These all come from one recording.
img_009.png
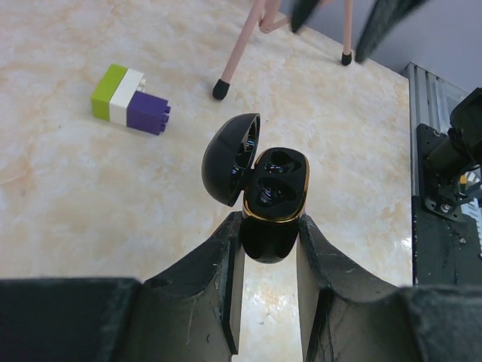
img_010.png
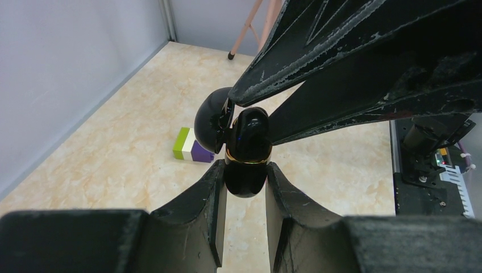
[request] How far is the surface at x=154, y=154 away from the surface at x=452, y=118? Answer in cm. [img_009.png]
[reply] 42.1
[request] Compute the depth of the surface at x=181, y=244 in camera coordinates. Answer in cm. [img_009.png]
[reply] 34.1
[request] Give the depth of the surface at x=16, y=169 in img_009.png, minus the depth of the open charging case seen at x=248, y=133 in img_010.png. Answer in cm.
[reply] 22.7
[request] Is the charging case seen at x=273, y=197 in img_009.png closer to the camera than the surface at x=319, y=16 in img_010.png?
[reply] No
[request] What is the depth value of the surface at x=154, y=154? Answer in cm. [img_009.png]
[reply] 39.2
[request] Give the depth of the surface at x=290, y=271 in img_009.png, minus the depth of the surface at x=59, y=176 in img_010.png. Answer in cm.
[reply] -13.3
